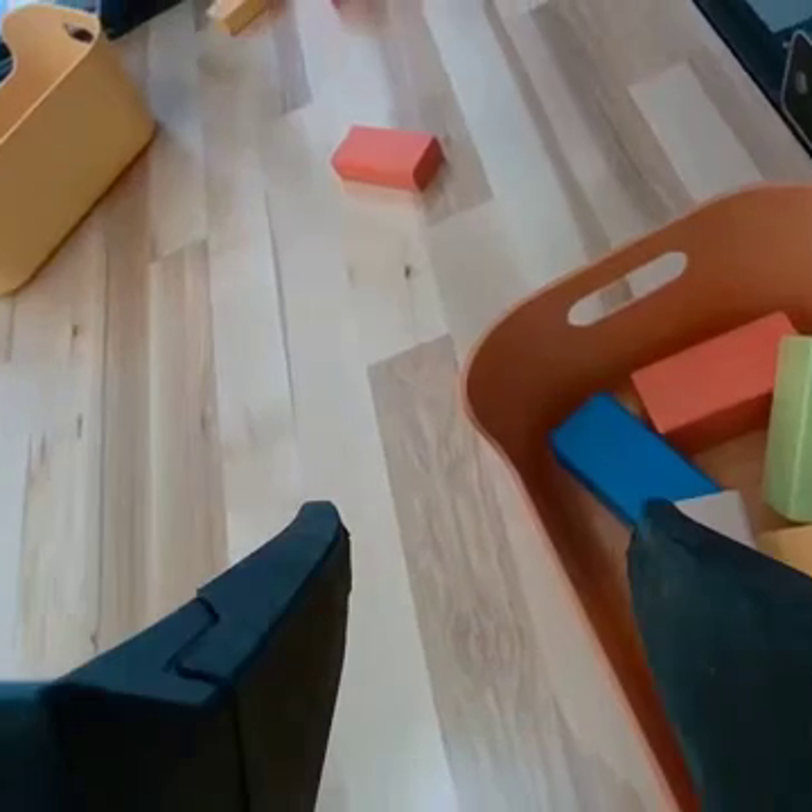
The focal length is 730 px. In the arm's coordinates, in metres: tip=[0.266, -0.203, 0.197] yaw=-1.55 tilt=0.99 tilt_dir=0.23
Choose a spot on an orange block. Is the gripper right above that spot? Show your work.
Orange block: at (707, 391)
Where the gripper would land: (612, 756)
Offset right in the image ≈ 0.056 m
Offset up in the image ≈ 0.113 m
Image right, in the arm's axes = (cos(yaw), sin(yaw)) = (cos(-1.55), sin(-1.55)) = (0.021, -1.000)
Image up, in the arm's axes = (-sin(yaw), cos(yaw)) = (1.000, 0.021)
Move = offset right · image right + offset up · image up = 0.056 · (0.021, -1.000) + 0.113 · (1.000, 0.021) = (0.114, -0.054) m
New position = tip + move = (0.266, -0.203) + (0.114, -0.054) = (0.380, -0.257) m
Length of the move = √(0.114² + (-0.054)²) = 0.126 m
Lined up (within 0.02 m)? 0.126 ≥ 0.02, so no
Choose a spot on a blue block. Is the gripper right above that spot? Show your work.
Blue block: at (610, 449)
Where the gripper would land: (612, 756)
Offset right in the image ≈ 0.018 m
Offset up in the image ≈ 0.098 m
Image right, in the arm's axes = (cos(yaw), sin(yaw)) = (cos(-1.55), sin(-1.55)) = (0.021, -1.000)
Image up, in the arm's axes = (-sin(yaw), cos(yaw)) = (1.000, 0.021)
Move = offset right · image right + offset up · image up = 0.018 · (0.021, -1.000) + 0.098 · (1.000, 0.021) = (0.098, -0.016) m
New position = tip + move = (0.266, -0.203) + (0.098, -0.016) = (0.364, -0.219) m
Length of the move = √(0.098² + (-0.016)²) = 0.099 m
Lined up (within 0.02 m)? 0.099 ≥ 0.02, so no
